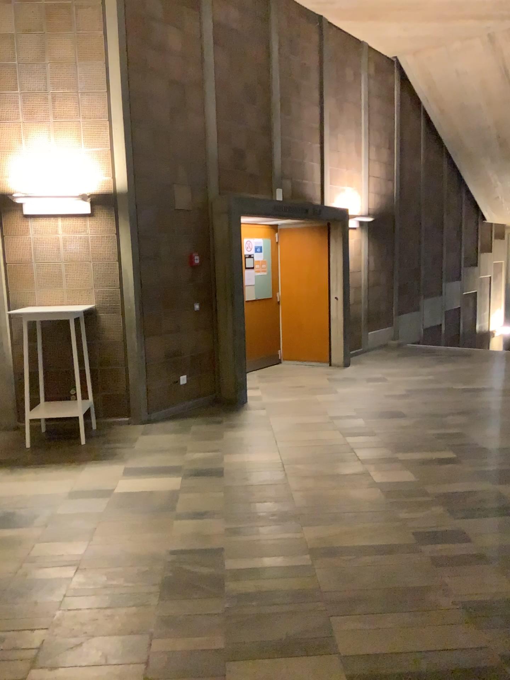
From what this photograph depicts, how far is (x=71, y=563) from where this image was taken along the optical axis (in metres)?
2.93

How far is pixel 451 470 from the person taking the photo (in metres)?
4.05

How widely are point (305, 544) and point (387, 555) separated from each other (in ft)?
1.44

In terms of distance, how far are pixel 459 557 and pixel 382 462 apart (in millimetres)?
1386

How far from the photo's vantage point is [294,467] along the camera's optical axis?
423 centimetres

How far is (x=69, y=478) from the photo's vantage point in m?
4.07

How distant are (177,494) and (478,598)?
1.95 metres

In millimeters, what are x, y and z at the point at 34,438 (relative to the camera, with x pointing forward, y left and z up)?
(4859, 1887, -910)

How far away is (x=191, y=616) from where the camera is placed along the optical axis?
2.49m

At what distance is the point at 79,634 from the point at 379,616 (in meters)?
1.28

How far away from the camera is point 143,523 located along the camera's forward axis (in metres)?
3.36

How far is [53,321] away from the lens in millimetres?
4980

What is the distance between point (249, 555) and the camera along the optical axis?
2984 mm

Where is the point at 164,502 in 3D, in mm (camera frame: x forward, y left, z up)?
(3654, 577, -1097)

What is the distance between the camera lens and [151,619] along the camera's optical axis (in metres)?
2.47

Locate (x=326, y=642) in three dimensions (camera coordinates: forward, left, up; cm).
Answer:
(230, -30, -126)
